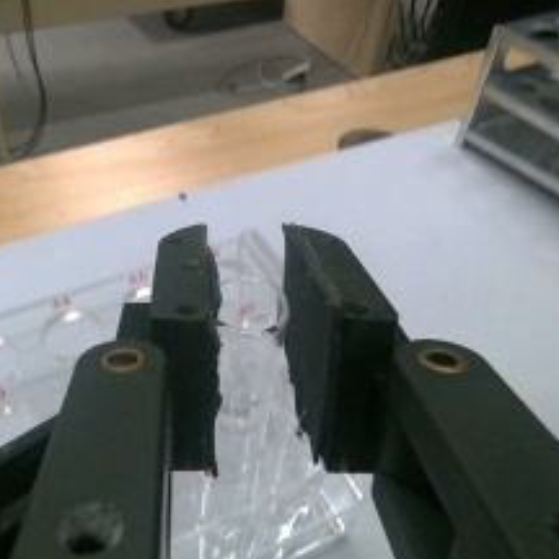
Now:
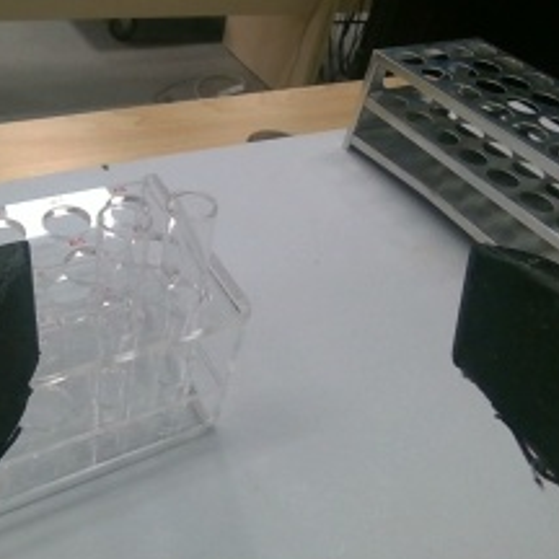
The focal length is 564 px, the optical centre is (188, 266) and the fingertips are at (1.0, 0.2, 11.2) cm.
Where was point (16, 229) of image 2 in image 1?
[92, 319]
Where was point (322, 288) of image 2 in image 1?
[456, 333]
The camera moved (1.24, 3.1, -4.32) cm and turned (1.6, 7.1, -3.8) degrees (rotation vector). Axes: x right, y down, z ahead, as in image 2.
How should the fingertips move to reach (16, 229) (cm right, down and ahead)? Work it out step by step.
In image 1: (92, 319)
Lens distortion: small
Corrected for the turn = (92, 319) rotated by (-1.6, -7.1, 3.8) degrees = (14, 328)
Disparity in y = 328 - 229 = 99 px
Pixels from centre = 328 - 266 = 62 px
Depth = (focal length × move down - pixels from centre × move ahead) / disparity = (564 × 3.1 - 62 × (-4.32)) / 99 = (1748.4 - (-267.84)) / 99 = 2016.24 / 99 = 20.4 cm
Right of the camera = (x - centre x) × depth / focal length = (16 - 188) × 20.4 / 564 = -6.2 cm
Down from the camera = (y - centre y) × depth / focal length = (229 - 266) × 20.4 / 564 = -1.3 cm
From the fingertips = (right, down, depth) - fingertips = (-6.2, -1.3, 20.4) - (1.0, 0.2, 11.2) = (-7.2, -1.5, 9.2) cm
Between the fingers? no
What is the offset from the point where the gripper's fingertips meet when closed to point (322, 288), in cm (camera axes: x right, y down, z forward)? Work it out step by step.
In image 1: (456, 333)
Lens distortion: small
Corrected for the turn = (456, 333) rotated by (-1.6, -7.1, 3.8) degrees = (370, 360)
Disparity in y = 360 - 288 = 72 px
Pixels from centre = 360 - 266 = 94 px
Depth = (focal length × move down - pixels from centre × move ahead) / disparity = (564 × 3.1 - 94 × (-4.32)) / 72 = (1748.4 - (-406.08)) / 72 = 2154.48 / 72 = 29.9 cm
Right of the camera = (x - centre x) × depth / focal length = (322 - 188) × 29.9 / 564 = 7.1 cm
Down from the camera = (y - centre y) × depth / focal length = (288 - 266) × 29.9 / 564 = 1.2 cm
From the fingertips = (right, down, depth) - fingertips = (7.1, 1.2, 29.9) - (1.0, 0.2, 11.2) = (6.1, 1.0, 18.7) cm
Between the fingers? no
